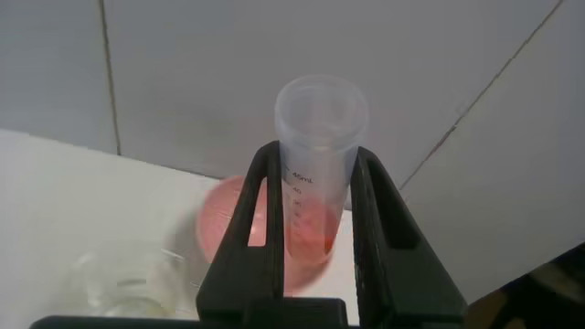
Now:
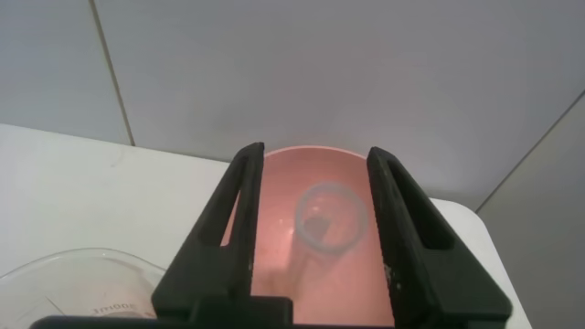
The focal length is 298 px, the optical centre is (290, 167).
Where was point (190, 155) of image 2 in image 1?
[166, 166]
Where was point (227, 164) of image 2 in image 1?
[195, 175]
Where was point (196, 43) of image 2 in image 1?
[185, 95]
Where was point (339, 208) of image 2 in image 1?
hidden
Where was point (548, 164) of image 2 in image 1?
[415, 195]
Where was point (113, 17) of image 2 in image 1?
[124, 70]
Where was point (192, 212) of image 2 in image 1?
[169, 212]
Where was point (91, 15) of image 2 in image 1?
[107, 66]
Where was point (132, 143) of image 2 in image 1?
[119, 151]
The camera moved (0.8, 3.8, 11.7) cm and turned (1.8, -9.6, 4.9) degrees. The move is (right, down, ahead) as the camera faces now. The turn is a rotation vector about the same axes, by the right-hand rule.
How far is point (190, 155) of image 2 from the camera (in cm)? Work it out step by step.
In image 1: (166, 166)
Lens distortion: small
With the camera's turn undone = (166, 166) rotated by (-1.8, 9.6, -4.9) degrees = (222, 183)
Disparity in x = 222 − 190 = 32 px
Pixels from centre = 222 − 290 = -68 px
Depth = (focal length × move right − pixels from centre × move ahead) ÷ disparity = (298 × 0.8 − (-68) × 11.7) ÷ 32 = (238.4 − (-795.6)) ÷ 32 = 1034 ÷ 32 = 32.3 cm
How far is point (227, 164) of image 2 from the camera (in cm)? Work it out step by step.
In image 1: (195, 175)
Lens distortion: small
With the camera's turn undone = (195, 175) rotated by (-1.8, 9.6, -4.9) degrees = (249, 190)
Disparity in y = 190 − 164 = 26 px
Pixels from centre = 190 − 167 = 23 px
Depth = (focal length × move down − pixels from centre × move ahead) ÷ disparity = (298 × 3.8 − 23 × 11.7) ÷ 26 = (1132.4 − 269.1) ÷ 26 = 863.3 ÷ 26 = 33.2 cm
